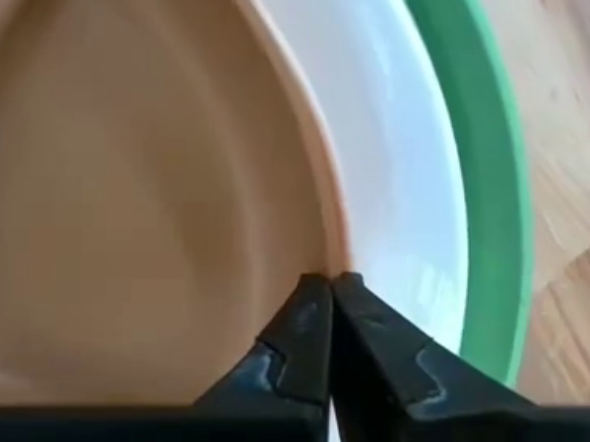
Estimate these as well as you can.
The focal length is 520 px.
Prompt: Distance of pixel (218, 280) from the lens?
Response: 13.2 centimetres

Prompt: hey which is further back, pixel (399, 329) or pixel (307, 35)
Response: Pixel (307, 35)

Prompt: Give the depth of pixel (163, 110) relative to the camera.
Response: 12.2 centimetres

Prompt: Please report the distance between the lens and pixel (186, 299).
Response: 13.5 centimetres

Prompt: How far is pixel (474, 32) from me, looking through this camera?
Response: 13.1 centimetres

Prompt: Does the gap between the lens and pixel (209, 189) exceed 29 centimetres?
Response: No

